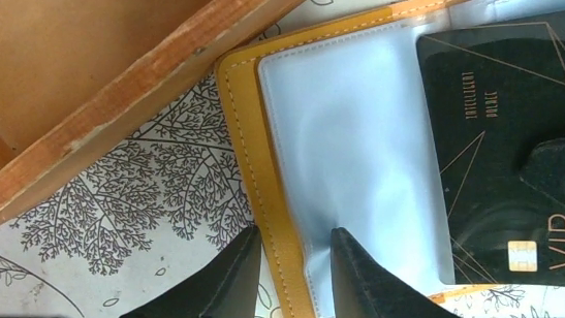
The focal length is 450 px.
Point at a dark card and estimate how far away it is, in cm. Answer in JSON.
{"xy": [522, 76], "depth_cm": 12.8}
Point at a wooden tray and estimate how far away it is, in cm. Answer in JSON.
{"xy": [44, 30], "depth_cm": 13.0}
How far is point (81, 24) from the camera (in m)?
0.131
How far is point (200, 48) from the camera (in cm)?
9.2
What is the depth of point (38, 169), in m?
0.095
